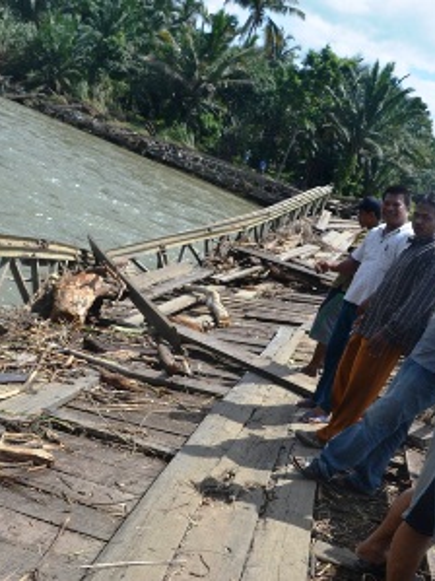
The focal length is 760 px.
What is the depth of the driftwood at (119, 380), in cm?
525.0
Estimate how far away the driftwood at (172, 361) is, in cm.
580.9
